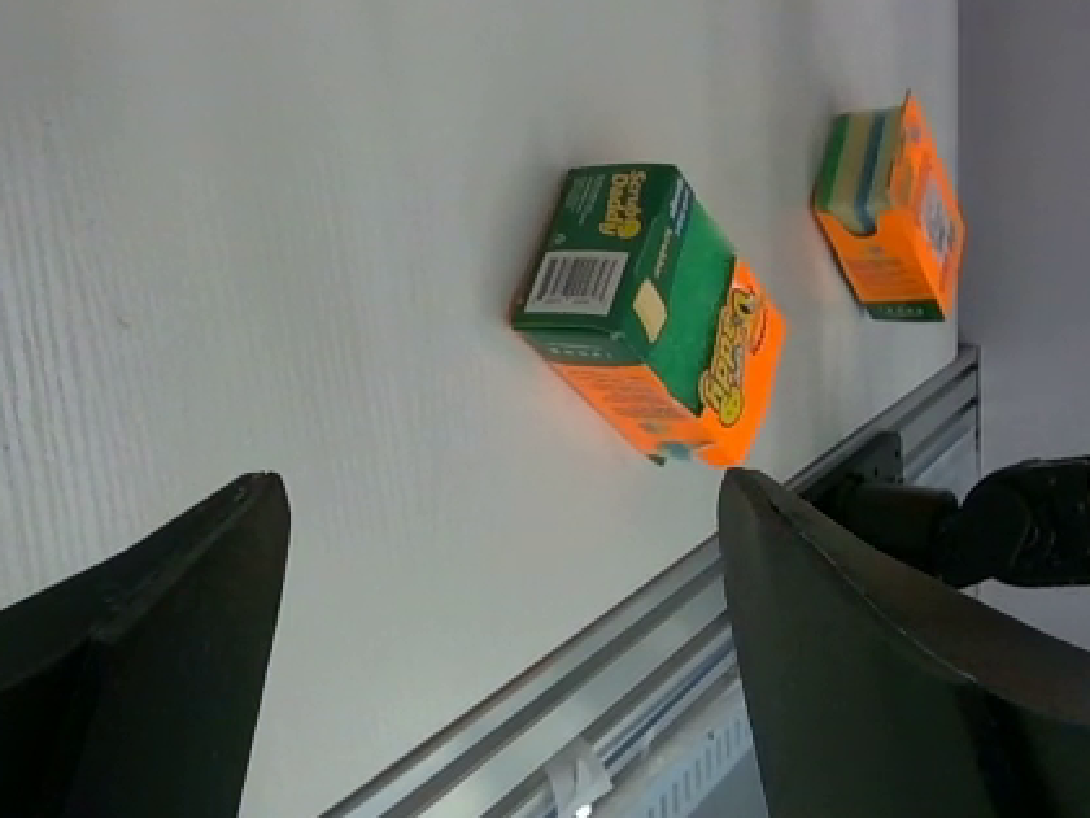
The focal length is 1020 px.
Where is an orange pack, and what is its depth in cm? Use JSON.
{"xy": [886, 209], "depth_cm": 53.6}
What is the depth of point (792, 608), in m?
0.11
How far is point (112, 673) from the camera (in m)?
0.09
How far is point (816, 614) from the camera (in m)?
0.10
